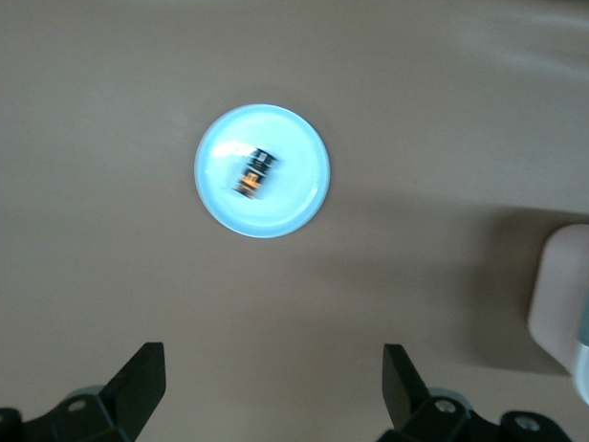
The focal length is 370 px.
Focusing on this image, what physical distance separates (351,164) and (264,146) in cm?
12.8

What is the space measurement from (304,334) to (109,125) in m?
0.421

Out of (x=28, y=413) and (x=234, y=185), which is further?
(x=28, y=413)

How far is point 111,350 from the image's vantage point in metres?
0.576

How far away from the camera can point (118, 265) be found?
1.830ft

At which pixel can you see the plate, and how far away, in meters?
[294,197], 0.538 meters

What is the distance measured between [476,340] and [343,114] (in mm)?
404

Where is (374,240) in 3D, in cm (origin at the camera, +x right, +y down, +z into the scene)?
(11.9, 2.9, 55.2)

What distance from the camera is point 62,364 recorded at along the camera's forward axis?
580mm

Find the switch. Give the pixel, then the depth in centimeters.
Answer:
[252,173], 50.2 centimeters

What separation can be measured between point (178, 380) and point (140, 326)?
0.105 m

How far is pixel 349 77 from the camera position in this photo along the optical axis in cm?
52.1

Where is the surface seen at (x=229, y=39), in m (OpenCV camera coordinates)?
(-0.090, -0.251, 0.514)

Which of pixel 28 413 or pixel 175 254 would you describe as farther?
pixel 28 413

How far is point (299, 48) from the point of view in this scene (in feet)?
1.692

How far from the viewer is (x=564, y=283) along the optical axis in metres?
0.483

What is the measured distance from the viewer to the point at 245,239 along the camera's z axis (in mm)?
553

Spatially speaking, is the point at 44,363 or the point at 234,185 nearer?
the point at 234,185

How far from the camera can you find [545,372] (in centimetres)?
58.1
